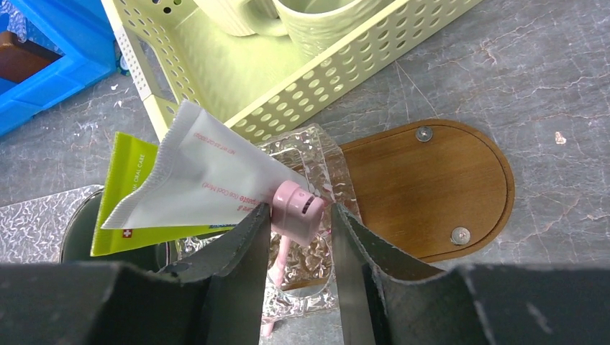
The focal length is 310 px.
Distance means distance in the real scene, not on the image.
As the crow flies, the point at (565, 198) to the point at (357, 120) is 6.3 inches.
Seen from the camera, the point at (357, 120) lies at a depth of 10.7 inches.
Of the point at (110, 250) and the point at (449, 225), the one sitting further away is the point at (449, 225).
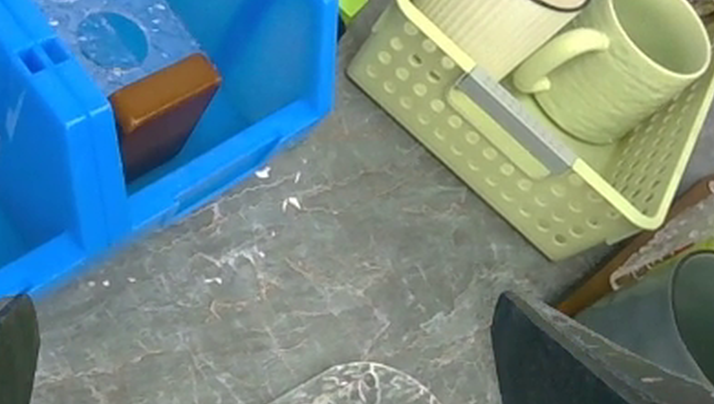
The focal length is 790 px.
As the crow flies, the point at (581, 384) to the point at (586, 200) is 15.4 inches.
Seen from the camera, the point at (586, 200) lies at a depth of 19.1 inches.
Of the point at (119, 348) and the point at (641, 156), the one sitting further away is the point at (641, 156).
